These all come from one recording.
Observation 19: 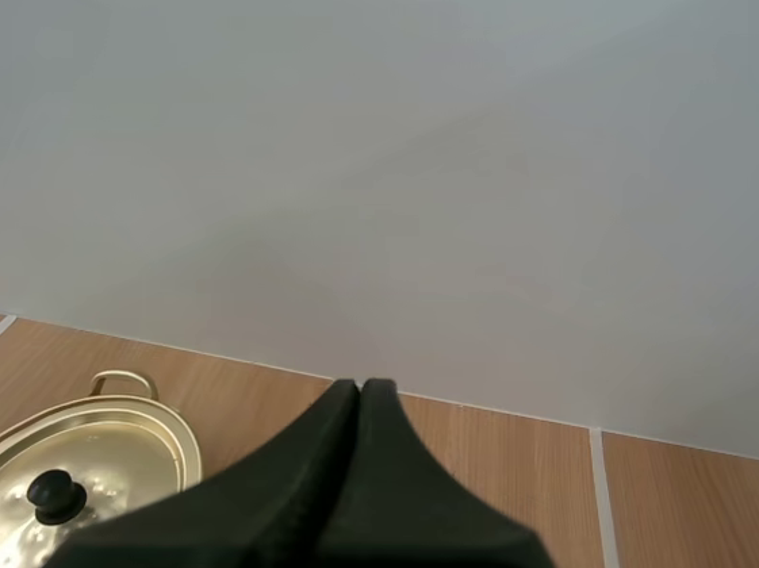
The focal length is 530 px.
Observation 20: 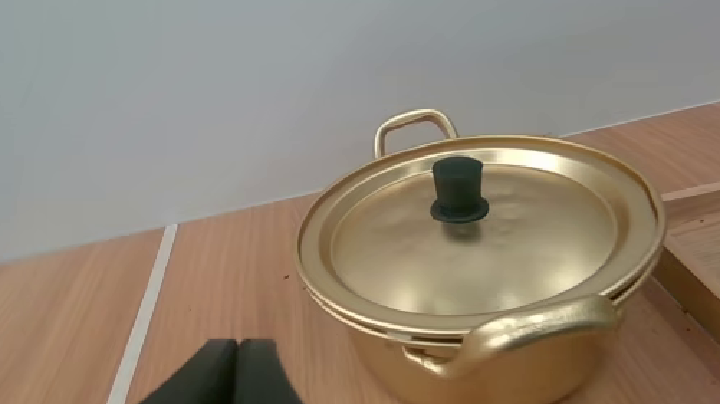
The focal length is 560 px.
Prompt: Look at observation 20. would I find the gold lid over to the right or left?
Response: right

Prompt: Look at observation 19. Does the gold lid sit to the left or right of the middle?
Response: left

